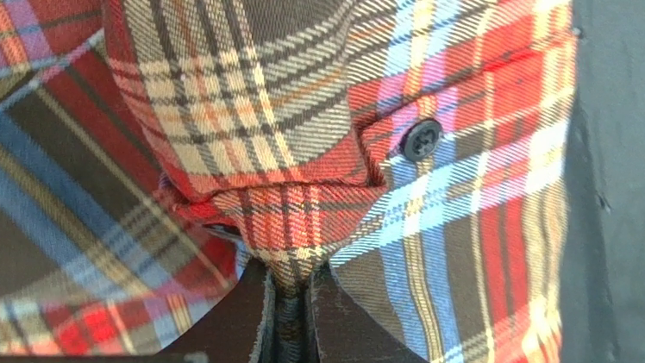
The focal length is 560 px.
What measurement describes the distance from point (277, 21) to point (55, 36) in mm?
75

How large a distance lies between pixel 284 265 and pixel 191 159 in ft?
0.097

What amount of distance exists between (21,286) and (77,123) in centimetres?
5.2

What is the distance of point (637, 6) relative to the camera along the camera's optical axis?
0.218m

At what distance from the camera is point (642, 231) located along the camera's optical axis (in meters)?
0.266

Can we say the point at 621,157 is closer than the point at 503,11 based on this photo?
No

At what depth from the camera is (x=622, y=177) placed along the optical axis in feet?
0.818

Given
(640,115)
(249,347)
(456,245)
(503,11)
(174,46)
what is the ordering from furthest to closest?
(640,115), (456,245), (503,11), (174,46), (249,347)

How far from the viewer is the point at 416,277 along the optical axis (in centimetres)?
14.7

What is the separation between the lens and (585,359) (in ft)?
0.956

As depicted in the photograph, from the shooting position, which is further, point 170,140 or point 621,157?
point 621,157

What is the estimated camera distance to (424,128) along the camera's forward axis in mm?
132

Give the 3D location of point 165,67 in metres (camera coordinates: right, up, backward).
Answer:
(-0.031, 0.022, -0.109)

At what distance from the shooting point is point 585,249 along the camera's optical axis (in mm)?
260

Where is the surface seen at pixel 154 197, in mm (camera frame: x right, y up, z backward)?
(-50, -5, -162)

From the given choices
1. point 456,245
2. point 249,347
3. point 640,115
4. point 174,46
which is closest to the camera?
point 249,347

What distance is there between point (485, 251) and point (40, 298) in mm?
130

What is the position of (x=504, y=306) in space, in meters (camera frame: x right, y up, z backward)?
(0.052, -0.036, -0.162)

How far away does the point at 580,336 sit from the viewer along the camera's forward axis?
0.284 metres

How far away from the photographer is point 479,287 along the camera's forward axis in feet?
0.515

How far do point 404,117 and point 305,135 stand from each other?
0.028m

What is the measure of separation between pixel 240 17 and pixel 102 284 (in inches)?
4.06

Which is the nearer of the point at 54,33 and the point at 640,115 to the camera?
the point at 54,33
